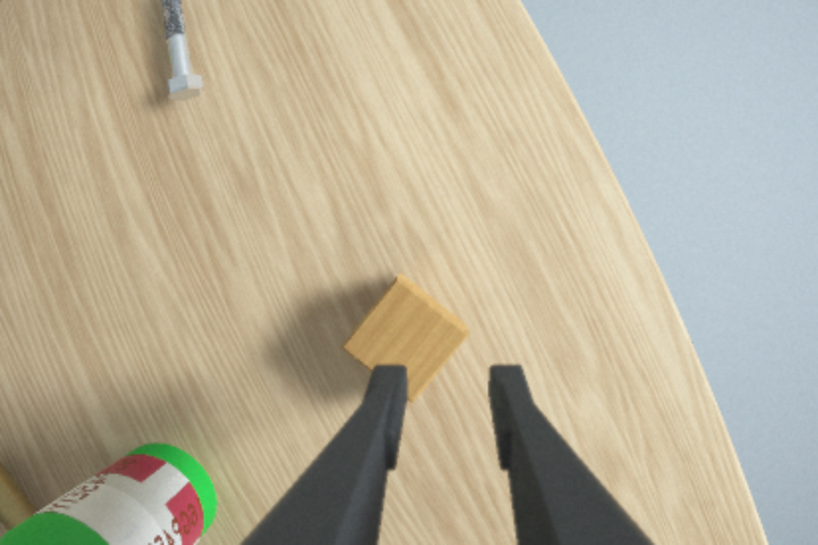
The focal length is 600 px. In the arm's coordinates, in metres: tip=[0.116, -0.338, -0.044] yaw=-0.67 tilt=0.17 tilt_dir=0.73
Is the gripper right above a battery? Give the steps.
Battery: pixel (0, 492)
Spot straight below the gripper: (444, 356)
Gap right in the image: about -0.184 m
Gap up in the image: about -0.073 m
Image right, in the arm's axes = (cos(yaw), sin(yaw)) = (cos(-0.67), sin(-0.67)) = (0.784, -0.621)
Image up, in the arm's axes = (-sin(yaw), cos(yaw)) = (0.621, 0.784)
Move = gap right * image right + gap up * image up = -0.184 * (0.784, -0.621) + (-0.073) * (0.621, 0.784) = (-0.190, 0.057) m
Goal = tip + move = (0.116, -0.338) + (-0.190, 0.057) = (-0.074, -0.281) m
Length of the move = sqrt((-0.190)^2 + 0.057^2) = 0.198 m
Lined up (within 0.02 m)? 0.198 >= 0.02, so no
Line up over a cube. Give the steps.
Cube: pixel (408, 334)
Spot straight below the gripper: (444, 356)
Gap right in the image: about -0.011 m
Gap up in the image: about 0.007 m
Image right, in the arm's axes = (cos(yaw), sin(yaw)) = (cos(-0.67), sin(-0.67)) = (0.784, -0.621)
Image up, in the arm's axes = (-sin(yaw), cos(yaw)) = (0.621, 0.784)
Move = gap right * image right + gap up * image up = -0.011 * (0.784, -0.621) + 0.007 * (0.621, 0.784) = (-0.004, 0.012) m
Goal = tip + move = (0.116, -0.338) + (-0.004, 0.012) = (0.112, -0.326) m
Length of the move = sqrt((-0.004)^2 + 0.012^2) = 0.013 m
Lined up to begin with (within 0.02 m)? 0.013 < 0.02, so yes
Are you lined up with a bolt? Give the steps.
Bolt: pixel (178, 46)
Spot straight below the gripper: (444, 356)
Gap right in the image: about -0.097 m
Gap up in the image: about 0.107 m
Image right, in the arm's axes = (cos(yaw), sin(yaw)) = (cos(-0.67), sin(-0.67)) = (0.784, -0.621)
Image up, in the arm's axes = (-sin(yaw), cos(yaw)) = (0.621, 0.784)
Move = gap right * image right + gap up * image up = -0.097 * (0.784, -0.621) + 0.107 * (0.621, 0.784) = (-0.010, 0.144) m
Goal = tip + move = (0.116, -0.338) + (-0.010, 0.144) = (0.106, -0.194) m
Length of the move = sqrt((-0.010)^2 + 0.144^2) = 0.144 m
Lined up (within 0.02 m)? 0.144 >= 0.02, so no
